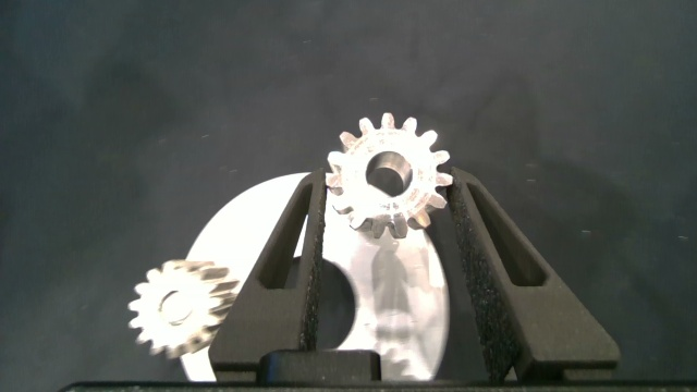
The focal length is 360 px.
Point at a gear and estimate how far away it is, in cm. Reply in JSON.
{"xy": [390, 148], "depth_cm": 11.2}
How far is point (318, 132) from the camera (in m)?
0.200
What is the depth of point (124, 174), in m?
0.205
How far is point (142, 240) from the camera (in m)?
0.197
